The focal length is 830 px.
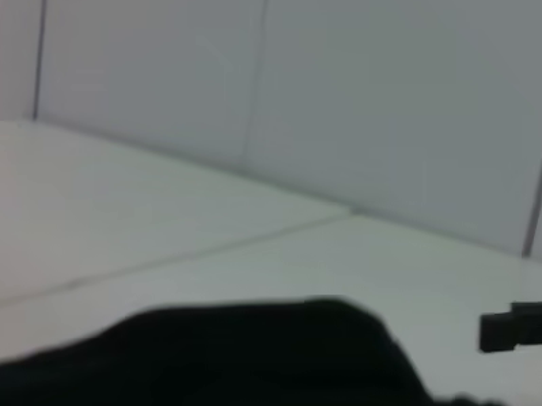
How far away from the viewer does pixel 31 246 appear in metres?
0.68

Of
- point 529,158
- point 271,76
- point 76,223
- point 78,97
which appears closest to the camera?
point 76,223

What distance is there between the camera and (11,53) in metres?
1.21

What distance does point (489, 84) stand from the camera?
3.011ft

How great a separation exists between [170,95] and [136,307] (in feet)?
1.98

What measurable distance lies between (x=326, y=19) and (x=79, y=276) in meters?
0.52

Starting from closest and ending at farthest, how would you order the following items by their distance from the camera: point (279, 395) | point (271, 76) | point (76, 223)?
point (279, 395), point (76, 223), point (271, 76)

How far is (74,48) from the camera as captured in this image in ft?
3.99

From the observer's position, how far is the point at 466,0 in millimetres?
919

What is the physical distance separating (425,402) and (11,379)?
0.746ft

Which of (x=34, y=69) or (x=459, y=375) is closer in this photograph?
(x=459, y=375)

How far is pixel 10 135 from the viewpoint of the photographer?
1.14m

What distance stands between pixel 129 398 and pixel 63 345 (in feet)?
0.27

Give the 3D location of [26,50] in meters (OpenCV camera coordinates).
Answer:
(-0.362, -0.226, 1.229)

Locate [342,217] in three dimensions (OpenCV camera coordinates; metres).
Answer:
(0.084, 0.018, 0.966)

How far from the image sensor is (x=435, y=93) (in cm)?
95.0

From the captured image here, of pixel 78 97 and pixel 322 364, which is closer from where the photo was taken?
pixel 322 364

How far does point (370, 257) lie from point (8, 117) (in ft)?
2.19

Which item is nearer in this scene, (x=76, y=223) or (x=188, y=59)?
(x=76, y=223)

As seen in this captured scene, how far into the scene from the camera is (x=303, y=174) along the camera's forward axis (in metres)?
1.05

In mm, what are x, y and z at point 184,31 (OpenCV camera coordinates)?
(-117, -232, 1115)

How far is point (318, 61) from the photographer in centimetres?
102.0

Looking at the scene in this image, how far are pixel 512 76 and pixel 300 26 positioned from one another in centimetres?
26.9
